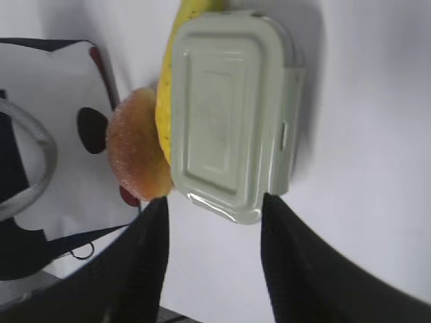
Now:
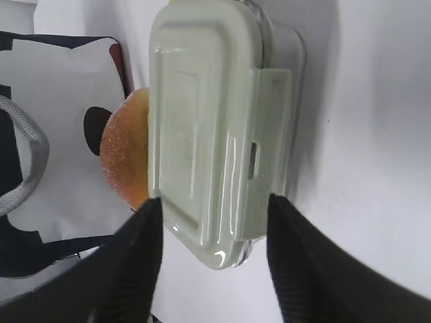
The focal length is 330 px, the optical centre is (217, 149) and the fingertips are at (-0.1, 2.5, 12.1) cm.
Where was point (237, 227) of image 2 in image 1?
[270, 188]
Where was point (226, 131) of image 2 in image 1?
[262, 115]
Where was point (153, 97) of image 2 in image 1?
[180, 93]
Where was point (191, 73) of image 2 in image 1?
[224, 73]
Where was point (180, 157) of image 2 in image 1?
[213, 139]
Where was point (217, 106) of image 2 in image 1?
[254, 97]
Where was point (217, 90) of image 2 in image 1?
[254, 85]
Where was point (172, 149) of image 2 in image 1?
[204, 134]
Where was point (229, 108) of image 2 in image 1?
[264, 98]
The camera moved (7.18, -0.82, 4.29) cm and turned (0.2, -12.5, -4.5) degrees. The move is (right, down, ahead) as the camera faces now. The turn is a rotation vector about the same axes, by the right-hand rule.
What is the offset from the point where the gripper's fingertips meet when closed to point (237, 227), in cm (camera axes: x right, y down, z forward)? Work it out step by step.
In image 1: (270, 188)
Lens distortion: small
With the camera's turn undone = (270, 188) rotated by (-0.2, 12.5, 4.5) degrees = (344, 199)
Parallax in x = 344 − 237 = 107 px
Pixels from centre = 344 − 217 = 127 px
Depth = (focal length × move right − pixels from centre × move ahead) / parallax = (330 × 7.18 − 127 × 4.29) / 107 = (2369.4 − 544.83) / 107 = 1824.57 / 107 = 17.1 cm
Right of the camera = (x − centre x) × depth / focal length = (237 − 217) × 17.1 / 330 = 1.0 cm
Down from the camera = (y − centre y) × depth / focal length = (227 − 149) × 17.1 / 330 = 4.0 cm
From the fingertips = (right, down, depth) − fingertips = (1.0, 4.0, 17.1) − (-0.1, 2.5, 12.1) = (1.1, 1.5, 5.0) cm
If I closed now, would that point be between the fingertips? no
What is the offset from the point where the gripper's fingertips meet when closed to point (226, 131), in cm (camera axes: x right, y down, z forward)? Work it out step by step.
In image 1: (262, 115)
Lens distortion: small
With the camera's turn undone = (262, 115) rotated by (-0.2, 12.5, 4.5) degrees = (341, 121)
Parallax in x = 341 − 226 = 115 px
Pixels from centre = 341 − 217 = 124 px
Depth = (focal length × move right − pixels from centre × move ahead) / parallax = (330 × 7.18 − 124 × 4.29) / 115 = (2369.4 − 531.96) / 115 = 1837.44 / 115 = 16.0 cm
Right of the camera = (x − centre x) × depth / focal length = (226 − 217) × 16.0 / 330 = 0.4 cm
Down from the camera = (y − centre y) × depth / focal length = (131 − 149) × 16.0 / 330 = -0.9 cm
From the fingertips = (right, down, depth) − fingertips = (0.4, -0.9, 16.0) − (-0.1, 2.5, 12.1) = (0.5, -3.4, 3.9) cm
If I closed now, would that point be between the fingertips? no
